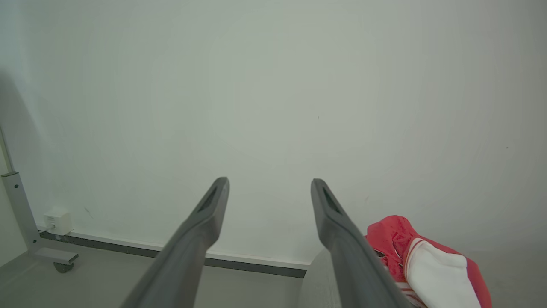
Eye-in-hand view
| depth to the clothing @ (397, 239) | 34.2 centimetres. |
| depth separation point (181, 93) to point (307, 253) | 12.4 centimetres. |
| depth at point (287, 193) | 69.8 centimetres. |
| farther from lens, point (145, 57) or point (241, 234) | Point (241, 234). |
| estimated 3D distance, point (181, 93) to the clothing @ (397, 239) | 67.8 centimetres. |
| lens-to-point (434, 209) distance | 64.7 centimetres. |
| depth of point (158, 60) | 61.9 centimetres. |
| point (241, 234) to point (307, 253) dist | 25.6 centimetres. |
